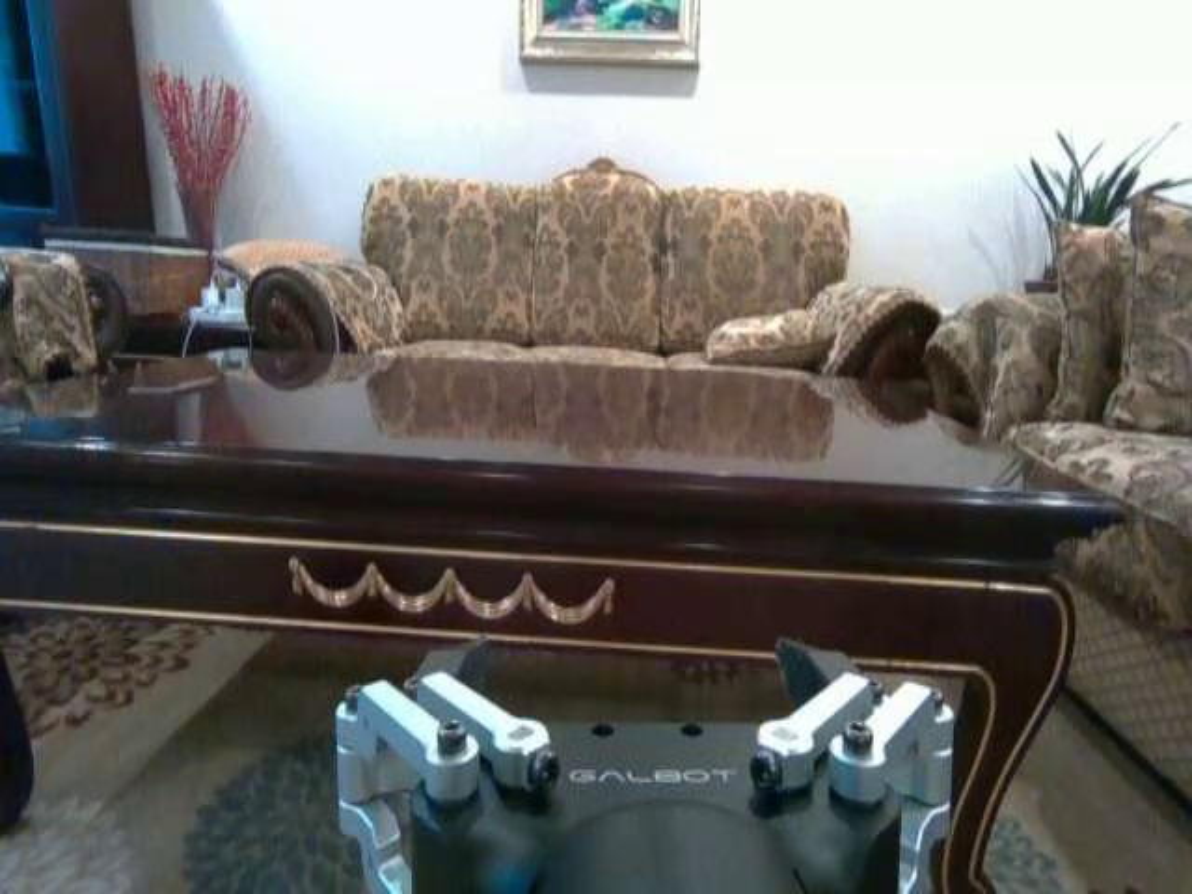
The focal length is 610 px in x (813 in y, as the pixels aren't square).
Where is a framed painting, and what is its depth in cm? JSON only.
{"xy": [561, 38], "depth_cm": 262.3}
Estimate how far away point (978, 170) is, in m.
2.627
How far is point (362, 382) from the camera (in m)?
1.247
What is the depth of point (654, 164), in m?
2.699
